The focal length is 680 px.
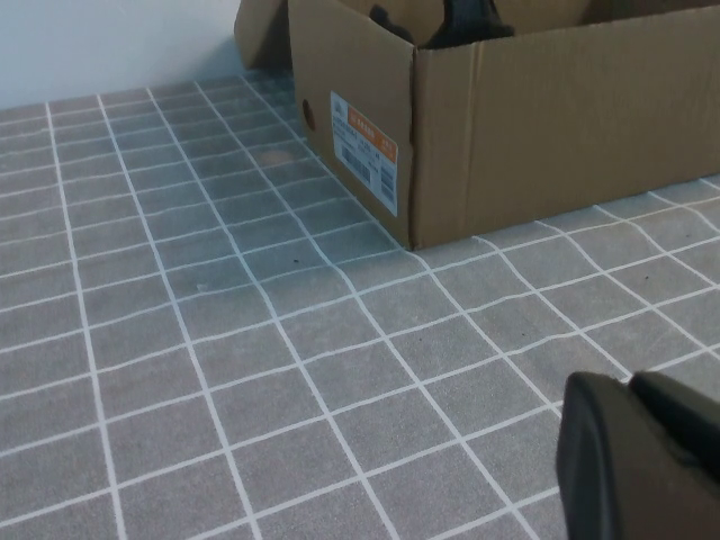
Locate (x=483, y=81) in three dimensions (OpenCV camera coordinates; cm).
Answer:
(7.1, -11.4, 38.2)

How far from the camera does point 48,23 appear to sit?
619mm

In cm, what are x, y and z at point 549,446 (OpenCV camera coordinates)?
(8.5, 7.1, 30.1)

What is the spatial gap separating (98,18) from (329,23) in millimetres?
289

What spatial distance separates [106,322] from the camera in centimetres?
38.0

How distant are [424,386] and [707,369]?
13.9 centimetres

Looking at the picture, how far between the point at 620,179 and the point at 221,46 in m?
0.42

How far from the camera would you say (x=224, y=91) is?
2.224 feet

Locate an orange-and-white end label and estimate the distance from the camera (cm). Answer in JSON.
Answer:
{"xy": [363, 151], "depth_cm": 45.5}

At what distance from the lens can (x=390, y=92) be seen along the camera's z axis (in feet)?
1.30

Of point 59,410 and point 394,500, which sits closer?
point 394,500

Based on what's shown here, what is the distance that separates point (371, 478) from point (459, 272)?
0.16 m

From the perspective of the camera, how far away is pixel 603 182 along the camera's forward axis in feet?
1.52

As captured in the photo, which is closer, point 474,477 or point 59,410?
point 474,477

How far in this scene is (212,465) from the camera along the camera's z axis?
297mm

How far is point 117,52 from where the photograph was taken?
2.147ft

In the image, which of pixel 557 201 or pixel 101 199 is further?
pixel 101 199

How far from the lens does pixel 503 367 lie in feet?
1.12
